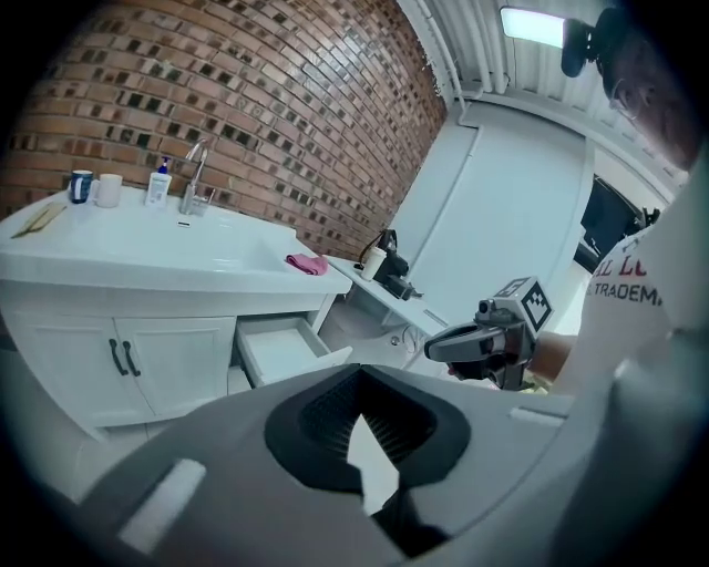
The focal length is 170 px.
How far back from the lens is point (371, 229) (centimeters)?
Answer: 141.2cm.
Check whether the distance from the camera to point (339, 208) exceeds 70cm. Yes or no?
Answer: Yes.
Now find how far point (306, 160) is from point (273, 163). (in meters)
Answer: 0.177m.
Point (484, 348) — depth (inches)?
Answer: 6.8in.
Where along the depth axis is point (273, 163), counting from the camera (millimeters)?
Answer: 638mm.
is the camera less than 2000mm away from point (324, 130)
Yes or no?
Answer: Yes.
